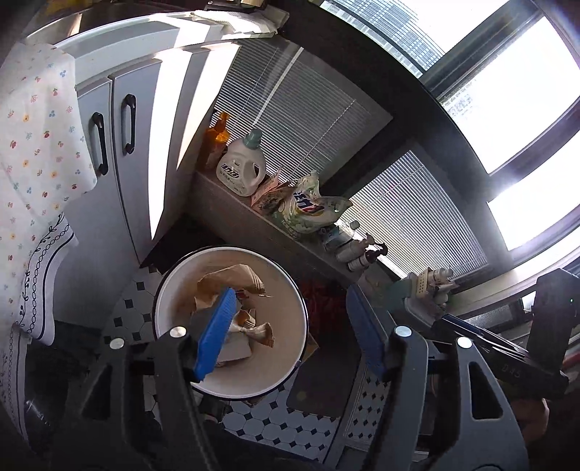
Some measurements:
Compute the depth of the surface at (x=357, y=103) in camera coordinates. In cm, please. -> 52.0 centimetres
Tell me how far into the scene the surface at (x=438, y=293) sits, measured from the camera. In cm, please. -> 79.0 centimetres
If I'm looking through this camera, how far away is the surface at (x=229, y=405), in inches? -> 29.0 inches
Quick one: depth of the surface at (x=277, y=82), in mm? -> 547 millimetres
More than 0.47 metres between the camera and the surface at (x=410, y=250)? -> yes
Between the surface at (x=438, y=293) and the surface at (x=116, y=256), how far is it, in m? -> 1.202 metres
